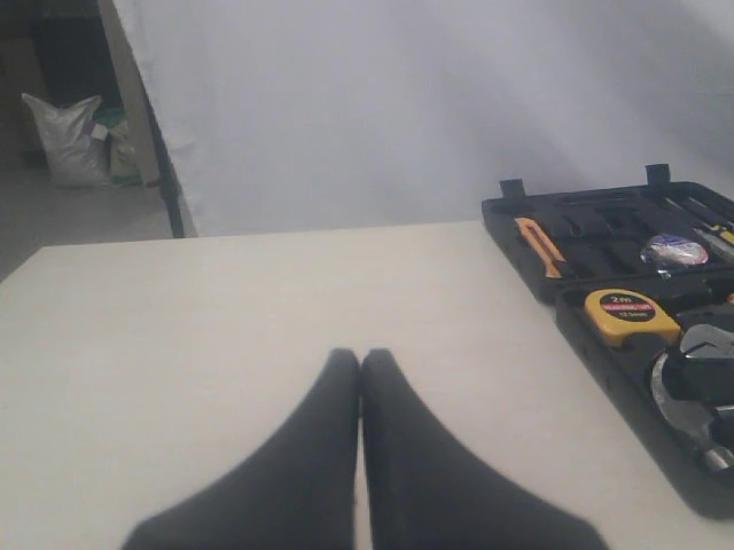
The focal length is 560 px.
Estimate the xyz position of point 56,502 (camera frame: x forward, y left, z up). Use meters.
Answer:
(0.421, 0.227, -0.187)

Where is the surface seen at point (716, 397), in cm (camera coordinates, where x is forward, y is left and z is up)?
(31.5, -19.4, -8.1)

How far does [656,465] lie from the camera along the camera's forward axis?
34.1 centimetres

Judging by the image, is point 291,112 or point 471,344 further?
point 291,112

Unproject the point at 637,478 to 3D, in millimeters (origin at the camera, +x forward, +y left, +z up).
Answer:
(341, -162, -137)

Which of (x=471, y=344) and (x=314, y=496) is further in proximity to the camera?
(x=471, y=344)

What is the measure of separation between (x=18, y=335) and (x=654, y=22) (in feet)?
2.191

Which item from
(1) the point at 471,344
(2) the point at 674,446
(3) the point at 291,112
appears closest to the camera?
(2) the point at 674,446

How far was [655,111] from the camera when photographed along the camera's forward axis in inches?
23.64

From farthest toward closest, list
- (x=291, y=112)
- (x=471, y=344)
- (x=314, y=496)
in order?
(x=291, y=112) → (x=471, y=344) → (x=314, y=496)

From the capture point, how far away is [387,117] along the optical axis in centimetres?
65.4

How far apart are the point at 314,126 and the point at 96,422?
39.5cm

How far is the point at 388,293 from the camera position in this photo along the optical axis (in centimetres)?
51.2

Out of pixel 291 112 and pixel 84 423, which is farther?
pixel 291 112

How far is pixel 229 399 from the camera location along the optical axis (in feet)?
1.457

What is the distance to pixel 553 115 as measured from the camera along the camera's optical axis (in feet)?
2.021

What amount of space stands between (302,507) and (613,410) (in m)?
0.364

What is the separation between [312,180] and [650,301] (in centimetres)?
45.5

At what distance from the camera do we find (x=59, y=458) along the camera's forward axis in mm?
440

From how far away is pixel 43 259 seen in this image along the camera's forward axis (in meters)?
0.640

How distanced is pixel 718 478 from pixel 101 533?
0.393 metres

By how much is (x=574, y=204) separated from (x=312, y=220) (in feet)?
1.179

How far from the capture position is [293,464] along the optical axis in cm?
7.2
